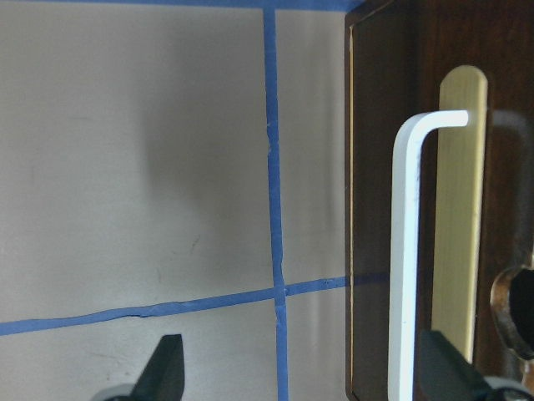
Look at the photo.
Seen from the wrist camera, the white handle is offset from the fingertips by 6 cm right.
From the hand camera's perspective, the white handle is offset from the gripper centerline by 9 cm up.
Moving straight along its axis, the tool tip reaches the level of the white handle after 3 cm.
